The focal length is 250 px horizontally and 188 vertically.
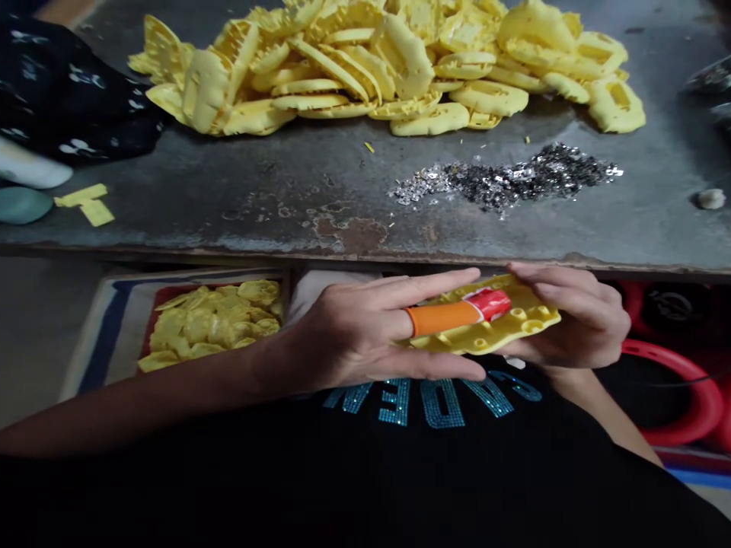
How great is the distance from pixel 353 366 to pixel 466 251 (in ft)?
0.713

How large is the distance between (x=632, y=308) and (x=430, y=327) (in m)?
0.757

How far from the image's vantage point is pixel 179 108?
39.2cm

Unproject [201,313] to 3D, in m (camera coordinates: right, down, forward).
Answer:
(-0.451, 0.147, 0.800)

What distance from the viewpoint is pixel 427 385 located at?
0.159 m

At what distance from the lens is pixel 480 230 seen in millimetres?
287

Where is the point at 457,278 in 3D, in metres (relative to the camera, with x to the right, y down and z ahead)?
(0.061, 0.004, 0.155)

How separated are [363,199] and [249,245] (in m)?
0.165

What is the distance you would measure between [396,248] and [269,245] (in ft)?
0.527

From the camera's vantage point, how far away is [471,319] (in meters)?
0.132

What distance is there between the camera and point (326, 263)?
400 mm

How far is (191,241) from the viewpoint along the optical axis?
36.6 centimetres

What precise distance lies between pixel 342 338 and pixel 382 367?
38 millimetres

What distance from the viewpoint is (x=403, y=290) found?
0.145 meters

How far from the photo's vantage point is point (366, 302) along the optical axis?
13.7cm

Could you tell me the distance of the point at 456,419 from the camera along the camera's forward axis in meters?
0.138

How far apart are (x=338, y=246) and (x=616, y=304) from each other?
275 mm

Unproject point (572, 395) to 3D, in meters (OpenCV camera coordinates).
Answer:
(0.171, 0.134, 0.178)
